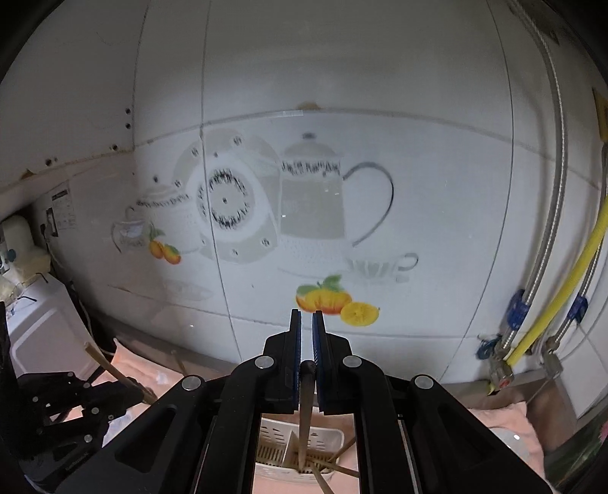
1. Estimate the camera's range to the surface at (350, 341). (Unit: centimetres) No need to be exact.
~29 centimetres
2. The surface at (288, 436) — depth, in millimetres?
~257 millimetres
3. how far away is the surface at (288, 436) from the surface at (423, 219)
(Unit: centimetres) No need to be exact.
~32 centimetres
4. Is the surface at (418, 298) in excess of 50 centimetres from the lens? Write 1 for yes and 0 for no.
0
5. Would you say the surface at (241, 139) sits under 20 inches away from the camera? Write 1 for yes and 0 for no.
1
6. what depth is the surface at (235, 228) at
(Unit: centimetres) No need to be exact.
~25 centimetres
